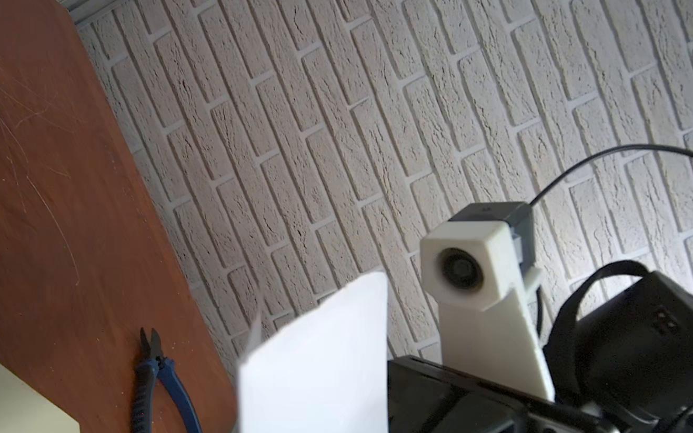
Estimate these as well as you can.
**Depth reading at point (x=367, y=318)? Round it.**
Point (x=367, y=318) appears at a camera distance of 10 centimeters.

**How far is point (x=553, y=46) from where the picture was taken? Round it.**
The distance between the camera and point (x=553, y=46) comes out to 67 centimeters.

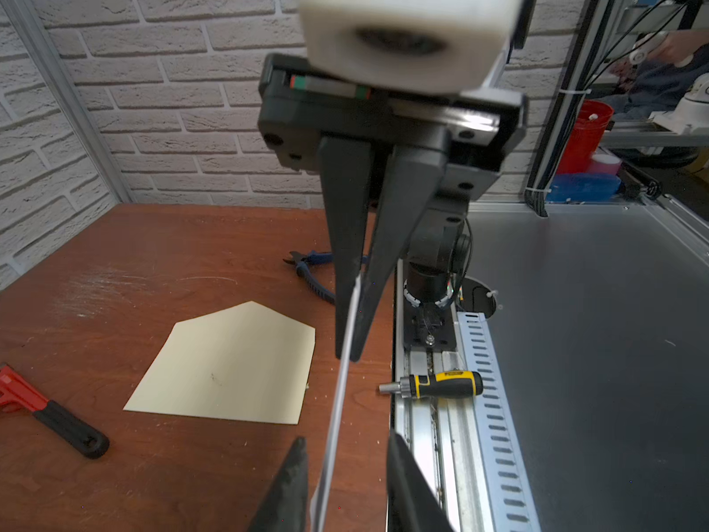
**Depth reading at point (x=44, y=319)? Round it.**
Point (x=44, y=319) appears at a camera distance of 47 centimeters.

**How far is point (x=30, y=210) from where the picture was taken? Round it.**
The distance between the camera and point (x=30, y=210) comes out to 60 centimeters.

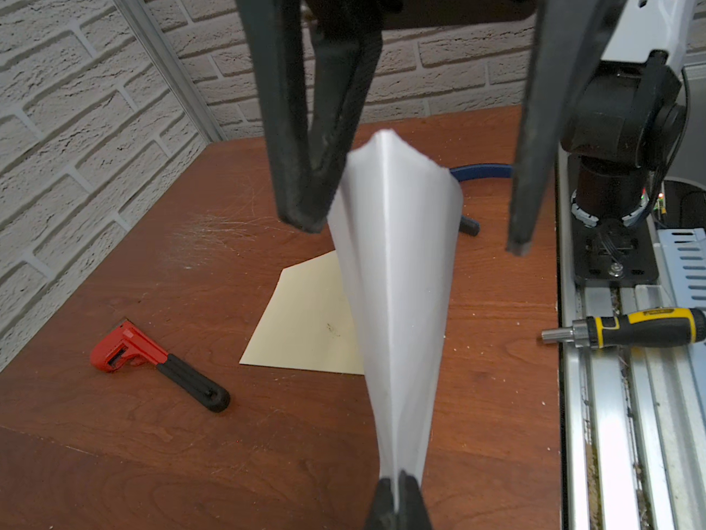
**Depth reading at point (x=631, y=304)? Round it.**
Point (x=631, y=304) appears at a camera distance of 31 centimeters.

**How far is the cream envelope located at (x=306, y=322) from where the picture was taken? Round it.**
The distance between the camera and the cream envelope located at (x=306, y=322) comes out to 43 centimeters.

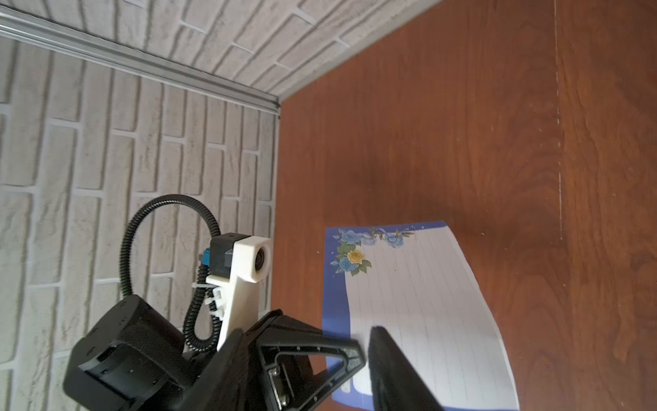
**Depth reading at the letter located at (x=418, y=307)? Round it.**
The letter located at (x=418, y=307) appears at a camera distance of 22 centimeters.

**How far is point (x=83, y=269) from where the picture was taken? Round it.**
The distance between the camera and point (x=83, y=269) comes out to 48 centimeters.

